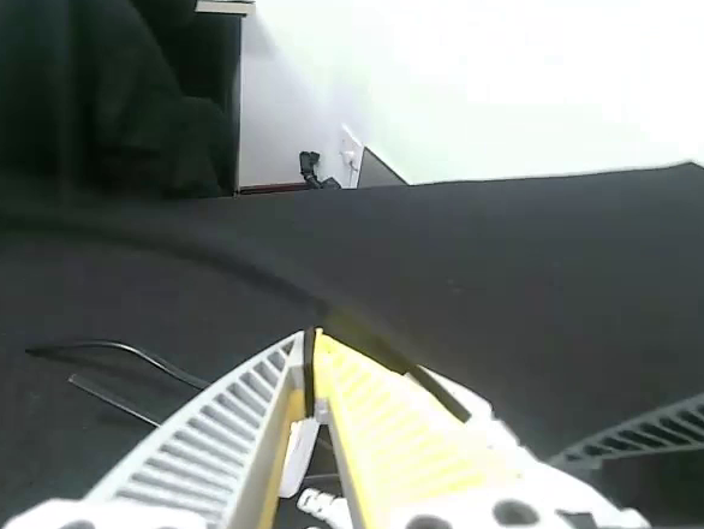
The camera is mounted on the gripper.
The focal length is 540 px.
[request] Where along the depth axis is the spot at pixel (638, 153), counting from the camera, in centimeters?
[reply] Roughly 76.2 centimeters.
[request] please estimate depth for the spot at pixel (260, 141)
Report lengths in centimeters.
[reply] The spot at pixel (260, 141) sits about 160.7 centimeters away.
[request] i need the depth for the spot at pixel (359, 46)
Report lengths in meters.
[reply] Around 1.337 meters.
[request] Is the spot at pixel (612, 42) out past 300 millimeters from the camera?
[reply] Yes
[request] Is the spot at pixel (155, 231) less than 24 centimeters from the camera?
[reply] No
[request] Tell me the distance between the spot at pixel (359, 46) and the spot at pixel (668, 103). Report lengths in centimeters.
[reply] 80.7 centimeters or so.
